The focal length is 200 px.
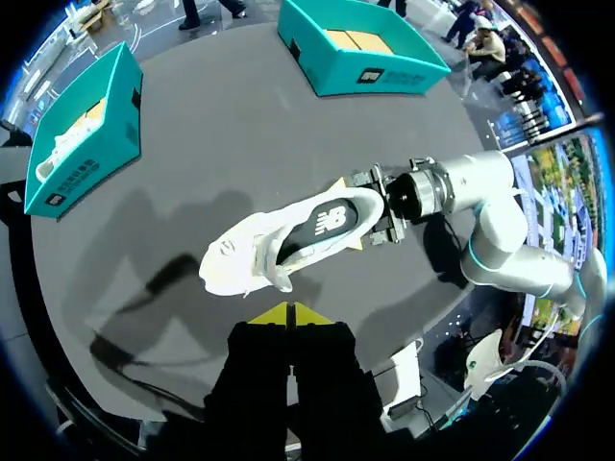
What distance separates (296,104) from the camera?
14.31 inches

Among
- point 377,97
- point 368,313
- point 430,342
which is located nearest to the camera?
point 368,313

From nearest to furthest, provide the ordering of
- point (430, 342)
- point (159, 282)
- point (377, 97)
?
1. point (159, 282)
2. point (377, 97)
3. point (430, 342)

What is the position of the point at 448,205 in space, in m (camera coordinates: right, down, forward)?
(0.241, -0.041, 0.269)

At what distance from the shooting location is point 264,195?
34.5 cm

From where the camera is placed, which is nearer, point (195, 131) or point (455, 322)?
point (195, 131)

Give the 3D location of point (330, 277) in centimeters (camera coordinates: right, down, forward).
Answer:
(5.2, 8.5, 35.8)

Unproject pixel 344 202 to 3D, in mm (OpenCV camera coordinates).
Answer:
(70, -45, 323)

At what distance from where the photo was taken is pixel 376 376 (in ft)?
1.944

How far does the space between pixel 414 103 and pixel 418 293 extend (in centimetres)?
50.4

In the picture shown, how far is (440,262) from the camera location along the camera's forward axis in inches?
16.01

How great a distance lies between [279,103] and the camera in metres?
0.358

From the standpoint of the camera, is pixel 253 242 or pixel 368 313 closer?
pixel 253 242

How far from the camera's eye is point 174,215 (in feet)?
1.033

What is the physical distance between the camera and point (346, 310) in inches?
14.15

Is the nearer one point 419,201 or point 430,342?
point 419,201

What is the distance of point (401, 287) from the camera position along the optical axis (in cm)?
38.3

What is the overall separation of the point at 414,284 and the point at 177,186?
523 mm

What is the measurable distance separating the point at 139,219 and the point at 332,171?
386 mm

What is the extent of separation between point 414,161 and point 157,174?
471mm

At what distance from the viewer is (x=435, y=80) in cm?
34.0

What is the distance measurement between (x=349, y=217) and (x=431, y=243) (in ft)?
0.807

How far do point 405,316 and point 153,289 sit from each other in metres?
0.524
